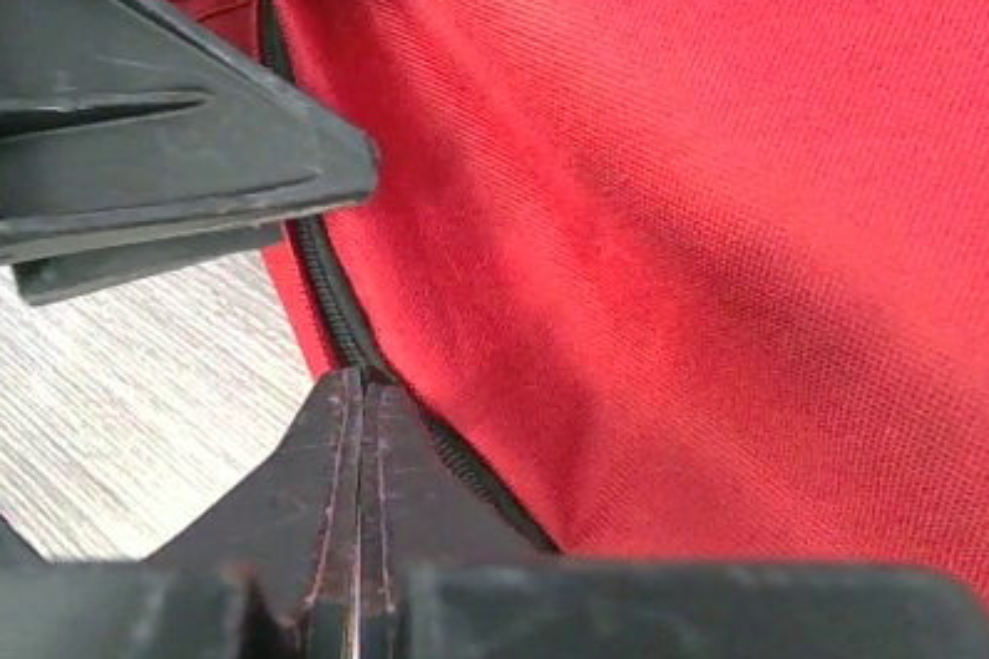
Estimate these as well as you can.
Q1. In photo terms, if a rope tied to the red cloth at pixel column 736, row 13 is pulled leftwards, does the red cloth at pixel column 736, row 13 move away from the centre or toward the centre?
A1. toward the centre

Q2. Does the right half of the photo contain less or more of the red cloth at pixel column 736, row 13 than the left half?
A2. more

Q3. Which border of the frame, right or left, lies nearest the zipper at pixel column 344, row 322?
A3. left

